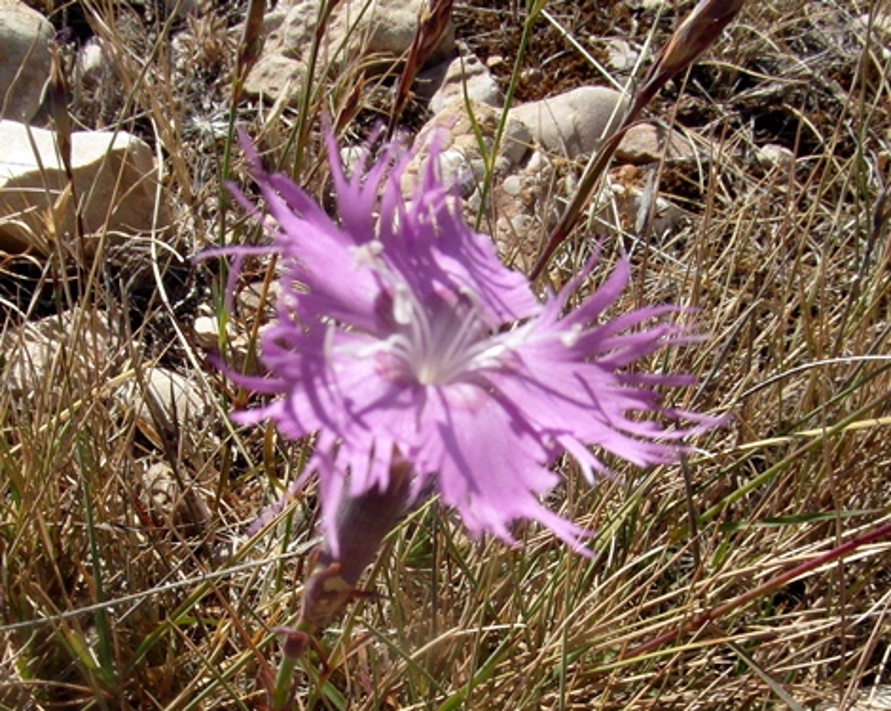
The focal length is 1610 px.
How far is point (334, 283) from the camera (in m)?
0.205
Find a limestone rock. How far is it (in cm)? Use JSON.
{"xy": [469, 146], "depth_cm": 34.1}
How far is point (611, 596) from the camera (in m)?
0.245
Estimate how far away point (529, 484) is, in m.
0.195
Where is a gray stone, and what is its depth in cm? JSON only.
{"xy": [573, 120], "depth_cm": 35.5}
